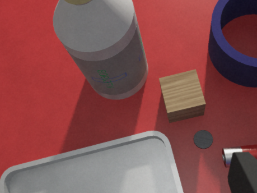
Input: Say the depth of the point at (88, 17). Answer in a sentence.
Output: I'd say 0.250 m.
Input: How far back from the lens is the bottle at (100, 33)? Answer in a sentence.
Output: It's 0.259 m away.
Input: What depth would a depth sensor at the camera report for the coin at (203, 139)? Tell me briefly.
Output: 0.340 m, roughly.
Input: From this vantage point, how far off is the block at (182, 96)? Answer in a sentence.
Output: The block at (182, 96) sits about 0.323 m away.
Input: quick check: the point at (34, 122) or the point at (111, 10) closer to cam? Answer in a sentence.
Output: The point at (111, 10) is in front.
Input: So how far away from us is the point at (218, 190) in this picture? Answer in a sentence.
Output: The point at (218, 190) sits about 0.323 m away.
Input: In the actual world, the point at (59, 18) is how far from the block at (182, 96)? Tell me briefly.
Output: Around 0.132 m, point to point.
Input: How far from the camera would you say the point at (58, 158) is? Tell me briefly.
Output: Estimated at 0.342 m.
